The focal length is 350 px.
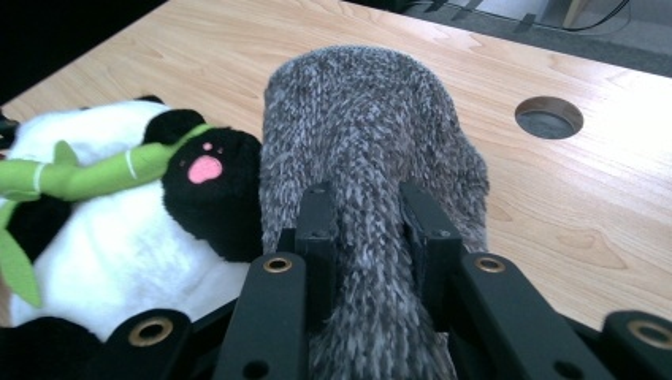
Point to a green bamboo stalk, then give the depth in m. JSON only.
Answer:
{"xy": [86, 179], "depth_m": 0.161}

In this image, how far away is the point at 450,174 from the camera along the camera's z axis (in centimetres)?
15.5

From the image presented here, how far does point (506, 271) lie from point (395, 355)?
29mm

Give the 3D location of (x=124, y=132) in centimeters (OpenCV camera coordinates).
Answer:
(-12.2, -3.4, 19.8)

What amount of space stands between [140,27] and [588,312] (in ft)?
1.975

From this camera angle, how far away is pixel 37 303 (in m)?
0.147

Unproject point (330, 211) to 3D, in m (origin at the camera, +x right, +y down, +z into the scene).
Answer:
(-0.001, 0.005, 0.088)

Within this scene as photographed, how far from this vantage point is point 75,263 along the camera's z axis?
15.3cm

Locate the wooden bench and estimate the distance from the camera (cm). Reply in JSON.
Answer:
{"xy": [595, 206], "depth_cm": 23.0}

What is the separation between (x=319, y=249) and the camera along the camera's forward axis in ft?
0.255

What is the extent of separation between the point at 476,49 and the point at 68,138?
13.60 inches

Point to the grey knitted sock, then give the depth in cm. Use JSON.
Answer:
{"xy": [368, 149], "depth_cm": 10.9}

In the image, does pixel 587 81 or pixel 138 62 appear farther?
pixel 138 62

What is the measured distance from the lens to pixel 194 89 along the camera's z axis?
1.254 feet

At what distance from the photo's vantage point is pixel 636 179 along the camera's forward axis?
0.773 ft

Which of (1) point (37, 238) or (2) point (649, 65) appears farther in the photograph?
(2) point (649, 65)

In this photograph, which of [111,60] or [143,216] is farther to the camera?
[111,60]

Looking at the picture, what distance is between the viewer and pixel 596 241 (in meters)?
0.217

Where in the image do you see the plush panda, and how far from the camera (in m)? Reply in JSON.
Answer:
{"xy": [119, 238], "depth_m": 0.155}

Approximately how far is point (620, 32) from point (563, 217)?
1518 mm

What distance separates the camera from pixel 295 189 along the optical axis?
11.5cm
